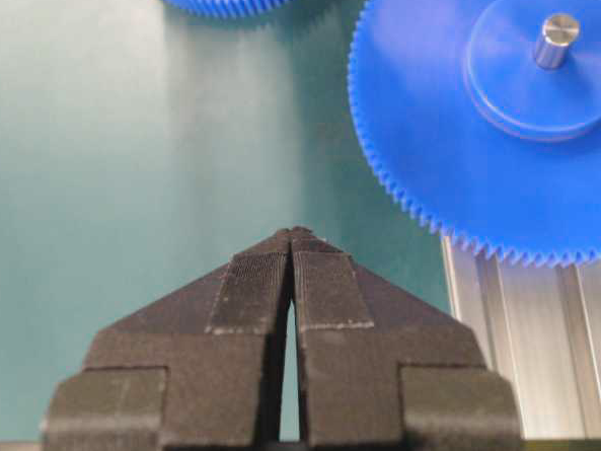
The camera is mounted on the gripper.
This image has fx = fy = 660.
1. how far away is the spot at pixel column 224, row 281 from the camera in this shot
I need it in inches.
4.6 inches
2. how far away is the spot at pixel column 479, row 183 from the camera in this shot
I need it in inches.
9.6 inches
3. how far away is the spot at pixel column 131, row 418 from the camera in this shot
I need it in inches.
3.0 inches
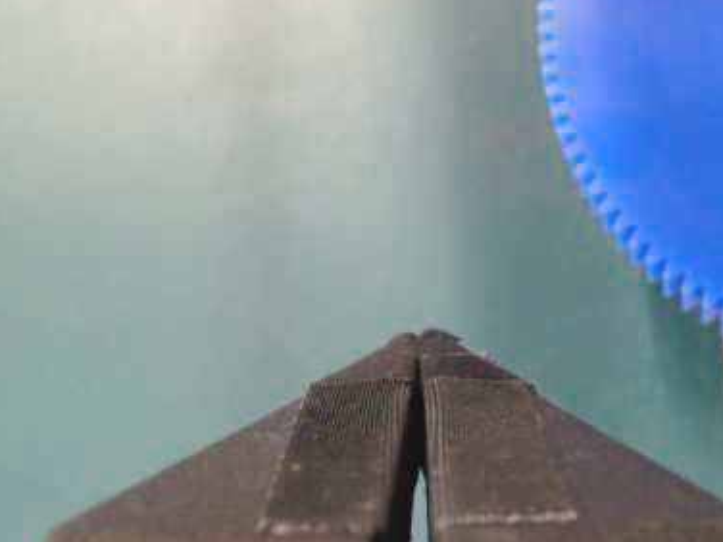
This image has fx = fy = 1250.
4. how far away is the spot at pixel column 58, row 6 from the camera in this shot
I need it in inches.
13.7 inches
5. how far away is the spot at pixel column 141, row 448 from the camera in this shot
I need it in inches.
12.2 inches
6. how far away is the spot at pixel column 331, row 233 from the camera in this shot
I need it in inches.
12.3 inches
